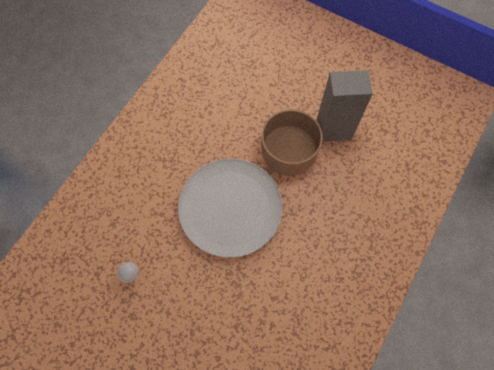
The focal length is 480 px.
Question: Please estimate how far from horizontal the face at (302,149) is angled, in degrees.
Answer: 0

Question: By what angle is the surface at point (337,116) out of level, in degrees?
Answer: 90

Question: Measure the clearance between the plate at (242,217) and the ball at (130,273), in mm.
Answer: 120

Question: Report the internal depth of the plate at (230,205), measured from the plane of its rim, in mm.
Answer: 15

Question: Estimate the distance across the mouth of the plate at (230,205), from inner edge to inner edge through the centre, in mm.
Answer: 224

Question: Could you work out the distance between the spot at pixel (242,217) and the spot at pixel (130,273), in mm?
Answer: 262

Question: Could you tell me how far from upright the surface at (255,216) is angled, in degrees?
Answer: 90

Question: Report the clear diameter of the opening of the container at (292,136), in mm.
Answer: 125

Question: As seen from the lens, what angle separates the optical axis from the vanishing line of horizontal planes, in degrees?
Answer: 69

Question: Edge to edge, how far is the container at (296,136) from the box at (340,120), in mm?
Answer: 7

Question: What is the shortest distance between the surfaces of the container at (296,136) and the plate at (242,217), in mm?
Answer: 18

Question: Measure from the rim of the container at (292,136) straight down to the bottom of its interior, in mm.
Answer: 66

